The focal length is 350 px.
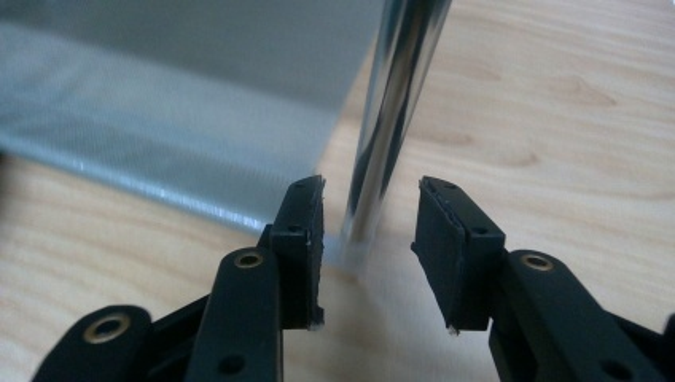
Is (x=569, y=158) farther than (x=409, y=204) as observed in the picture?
Yes

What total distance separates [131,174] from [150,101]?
0.152 feet

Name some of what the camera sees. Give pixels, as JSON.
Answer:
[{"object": "chrome leg", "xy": [394, 120]}]

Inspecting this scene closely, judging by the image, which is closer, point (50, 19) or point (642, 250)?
point (642, 250)

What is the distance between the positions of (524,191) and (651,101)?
0.390 feet

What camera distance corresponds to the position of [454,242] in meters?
0.08

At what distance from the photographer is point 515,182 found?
16.5 centimetres

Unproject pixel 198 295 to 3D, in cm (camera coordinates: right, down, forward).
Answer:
(-5.2, 3.9, 13.0)

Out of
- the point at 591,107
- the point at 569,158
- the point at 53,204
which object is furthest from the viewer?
the point at 591,107

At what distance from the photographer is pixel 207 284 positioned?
132 mm

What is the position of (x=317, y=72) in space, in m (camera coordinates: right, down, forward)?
(-0.011, -0.068, 0.198)

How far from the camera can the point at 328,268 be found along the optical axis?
0.448 feet

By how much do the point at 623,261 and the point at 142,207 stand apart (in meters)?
0.21

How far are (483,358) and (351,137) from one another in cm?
11.0

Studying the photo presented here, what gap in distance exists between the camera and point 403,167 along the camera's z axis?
0.17 m

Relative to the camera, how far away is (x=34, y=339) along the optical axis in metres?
0.12

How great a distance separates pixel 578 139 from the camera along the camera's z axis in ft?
0.60

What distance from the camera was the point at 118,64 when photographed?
191 millimetres
